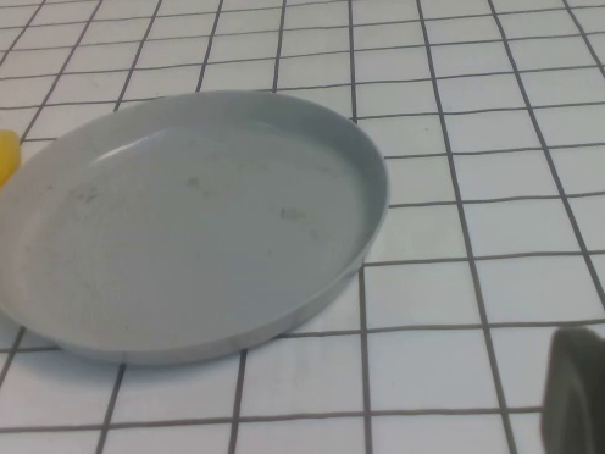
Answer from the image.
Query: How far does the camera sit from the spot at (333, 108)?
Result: 407 mm
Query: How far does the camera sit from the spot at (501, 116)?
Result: 387 mm
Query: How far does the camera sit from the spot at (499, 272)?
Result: 300 mm
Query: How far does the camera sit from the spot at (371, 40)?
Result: 462 mm
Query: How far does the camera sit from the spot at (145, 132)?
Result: 390 mm
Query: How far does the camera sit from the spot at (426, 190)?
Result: 345 mm
